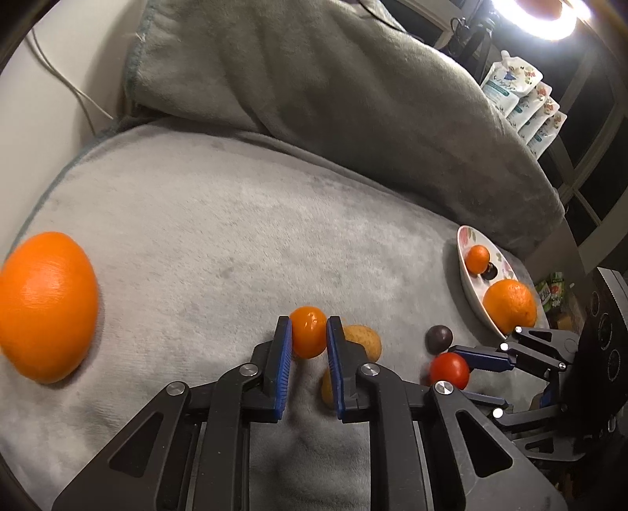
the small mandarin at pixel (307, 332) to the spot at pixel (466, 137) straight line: 0.29 m
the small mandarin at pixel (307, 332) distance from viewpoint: 0.12 m
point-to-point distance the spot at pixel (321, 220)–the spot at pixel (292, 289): 0.08 m
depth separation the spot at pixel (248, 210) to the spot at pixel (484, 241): 0.11 m
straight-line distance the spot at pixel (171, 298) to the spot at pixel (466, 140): 0.34 m
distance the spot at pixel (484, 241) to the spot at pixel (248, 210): 0.33 m
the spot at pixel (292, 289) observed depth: 0.16 m
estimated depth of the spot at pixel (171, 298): 0.12 m
